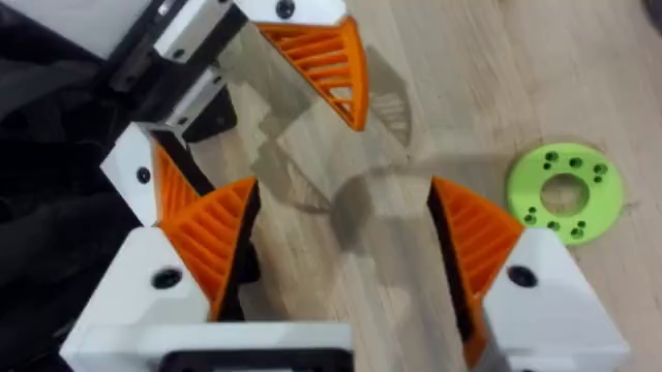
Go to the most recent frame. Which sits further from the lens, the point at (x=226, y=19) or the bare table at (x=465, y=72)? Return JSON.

{"value": "bare table at (x=465, y=72)"}

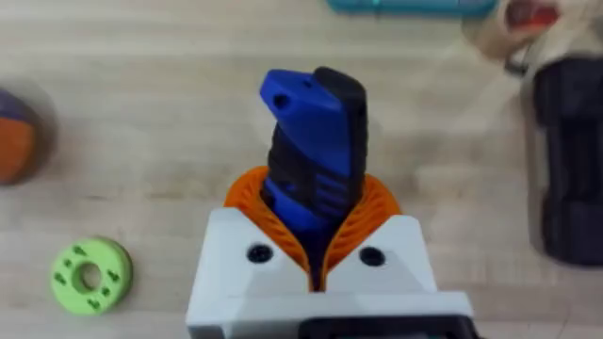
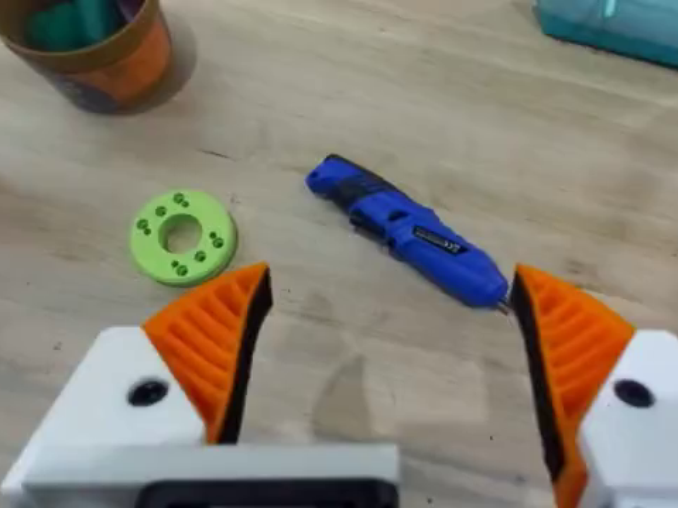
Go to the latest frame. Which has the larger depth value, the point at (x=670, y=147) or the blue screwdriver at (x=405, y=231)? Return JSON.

{"value": "point at (x=670, y=147)"}

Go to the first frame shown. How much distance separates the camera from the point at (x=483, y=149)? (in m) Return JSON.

{"value_m": 0.364}

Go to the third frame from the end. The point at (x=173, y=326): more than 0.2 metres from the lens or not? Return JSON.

{"value": false}

